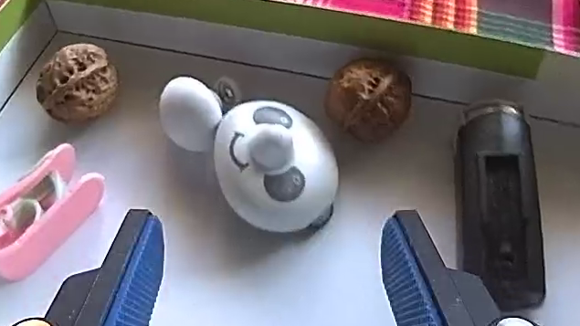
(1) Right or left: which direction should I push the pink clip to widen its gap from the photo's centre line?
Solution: left
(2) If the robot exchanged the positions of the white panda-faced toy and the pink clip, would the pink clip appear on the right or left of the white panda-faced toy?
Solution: right
